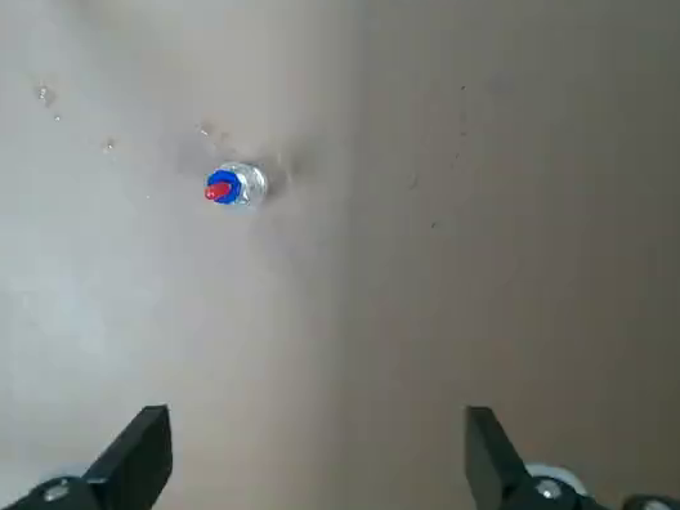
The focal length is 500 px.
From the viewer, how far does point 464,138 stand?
0.604m

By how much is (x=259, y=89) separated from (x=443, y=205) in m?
0.269

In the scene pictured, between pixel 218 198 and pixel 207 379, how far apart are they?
10.43 inches

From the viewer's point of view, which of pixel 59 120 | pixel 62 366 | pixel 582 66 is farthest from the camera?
pixel 62 366

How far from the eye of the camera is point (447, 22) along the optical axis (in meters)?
0.586

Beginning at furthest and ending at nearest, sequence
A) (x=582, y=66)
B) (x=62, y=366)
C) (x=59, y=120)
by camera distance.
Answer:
(x=62, y=366), (x=59, y=120), (x=582, y=66)

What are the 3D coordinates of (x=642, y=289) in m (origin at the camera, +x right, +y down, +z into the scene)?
(0.379, 0.043, 0.617)

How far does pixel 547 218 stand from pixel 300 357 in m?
0.358

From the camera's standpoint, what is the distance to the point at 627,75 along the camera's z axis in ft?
1.915

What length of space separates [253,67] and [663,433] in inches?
27.55

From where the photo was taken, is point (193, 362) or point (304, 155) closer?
point (304, 155)

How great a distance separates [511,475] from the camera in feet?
0.348

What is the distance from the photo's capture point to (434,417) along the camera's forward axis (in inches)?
25.70

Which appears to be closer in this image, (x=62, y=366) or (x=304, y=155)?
(x=304, y=155)

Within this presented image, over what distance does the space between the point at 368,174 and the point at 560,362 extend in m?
0.343

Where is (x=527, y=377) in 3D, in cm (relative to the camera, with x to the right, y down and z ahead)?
(24.1, 15.8, 63.9)

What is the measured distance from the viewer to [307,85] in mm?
605

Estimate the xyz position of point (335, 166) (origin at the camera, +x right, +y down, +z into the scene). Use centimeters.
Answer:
(-0.5, -11.0, 61.7)

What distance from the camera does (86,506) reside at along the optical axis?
3.79 inches

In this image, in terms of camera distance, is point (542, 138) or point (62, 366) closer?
point (542, 138)

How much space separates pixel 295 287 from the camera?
64.0 centimetres

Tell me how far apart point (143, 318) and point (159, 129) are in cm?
24.4

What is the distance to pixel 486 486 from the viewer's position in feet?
0.396
